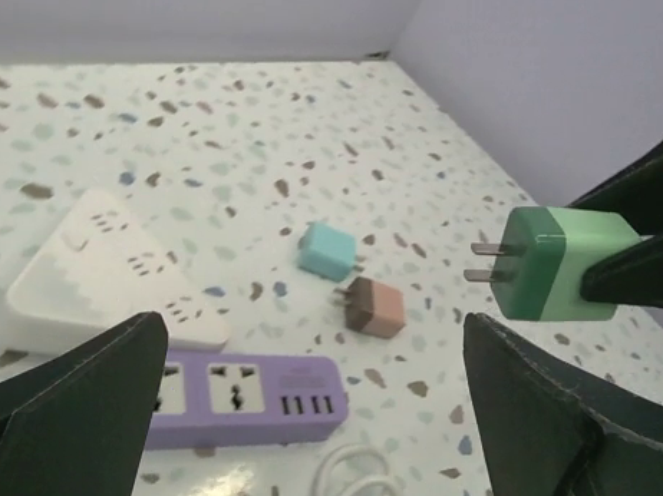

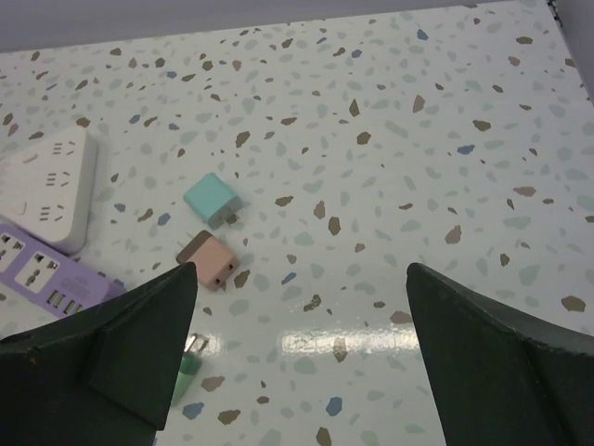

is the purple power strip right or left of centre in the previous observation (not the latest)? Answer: left
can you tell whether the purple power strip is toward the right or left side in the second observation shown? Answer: left
